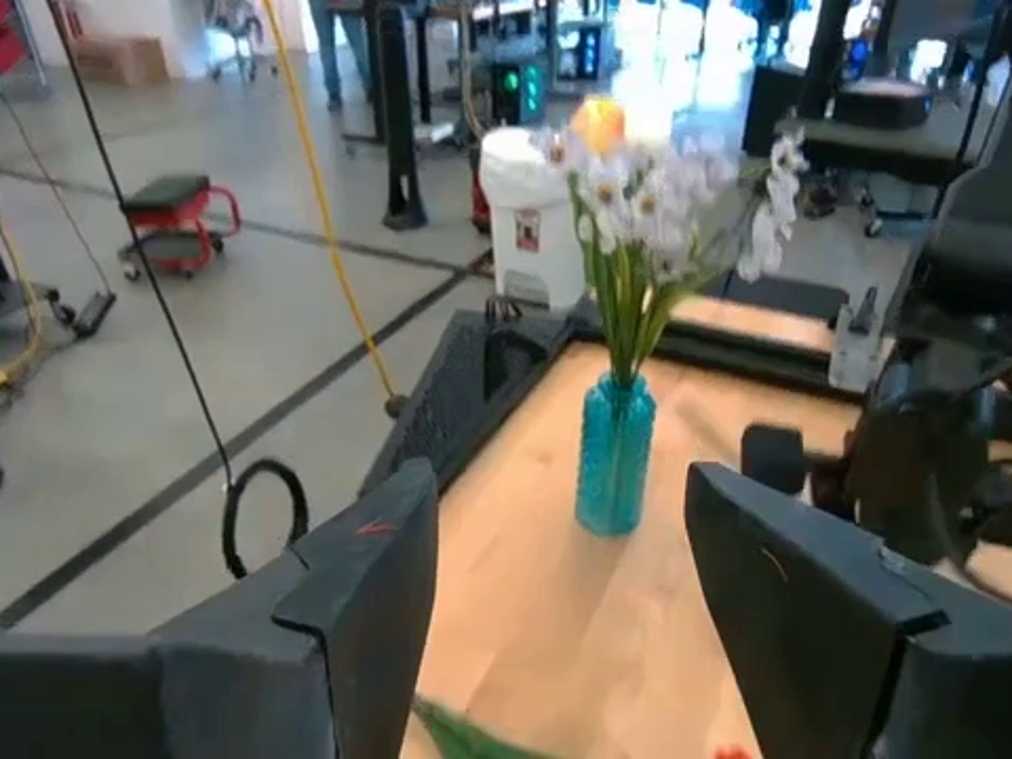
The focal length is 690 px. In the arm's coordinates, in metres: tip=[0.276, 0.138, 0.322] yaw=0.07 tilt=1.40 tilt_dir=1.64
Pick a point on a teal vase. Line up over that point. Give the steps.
Teal vase: pixel (618, 407)
Where the gripper would land: below the picture
Error right in the picture ≈ 0.071 m
Error up in the picture ≈ 0.347 m
Picture right, in the arm's axes = (cos(yaw), sin(yaw)) = (cos(0.07), sin(0.07)) = (0.998, 0.070)
Picture up, in the arm's axes = (-sin(yaw), cos(yaw)) = (-0.070, 0.998)
Move = error right * picture right + error up * picture up = 0.071 * (0.998, 0.070) + 0.347 * (-0.070, 0.998) = (0.047, 0.351) m
New position = tip + move = (0.276, 0.138) + (0.047, 0.351) = (0.323, 0.489) m
Distance to move = sqrt(0.047^2 + 0.351^2) = 0.354 m
Lined up before the move (within 0.02 m)? 0.354 >= 0.02, so no
